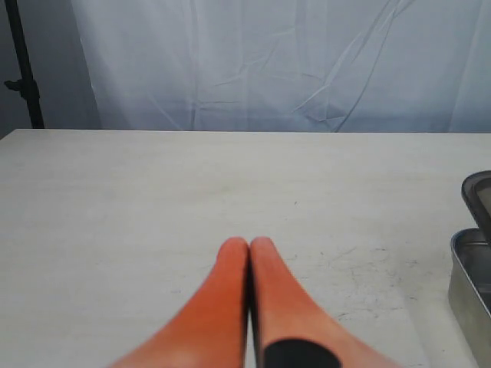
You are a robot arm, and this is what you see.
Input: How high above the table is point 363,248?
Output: 0.0 in
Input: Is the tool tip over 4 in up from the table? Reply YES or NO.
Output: YES
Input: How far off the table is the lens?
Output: 10.9 in
